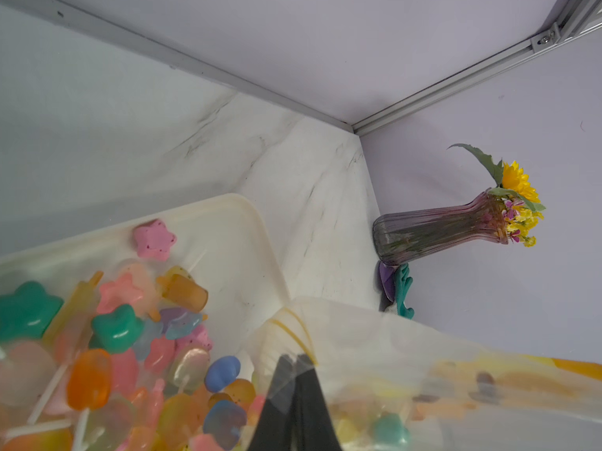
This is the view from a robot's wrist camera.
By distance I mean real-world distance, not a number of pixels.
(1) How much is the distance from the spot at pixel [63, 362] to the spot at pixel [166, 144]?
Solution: 14.1 cm.
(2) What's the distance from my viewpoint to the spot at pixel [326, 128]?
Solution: 47.3 cm.
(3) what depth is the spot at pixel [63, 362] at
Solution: 11.4 cm.
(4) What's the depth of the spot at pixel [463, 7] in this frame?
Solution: 34.1 cm.
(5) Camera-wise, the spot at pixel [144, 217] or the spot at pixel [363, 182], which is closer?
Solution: The spot at pixel [144, 217].
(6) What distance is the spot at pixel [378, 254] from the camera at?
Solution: 55.3 cm.
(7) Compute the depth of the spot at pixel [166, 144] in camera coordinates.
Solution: 19.8 cm.
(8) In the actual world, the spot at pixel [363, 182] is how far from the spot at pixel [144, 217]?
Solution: 48.7 cm.
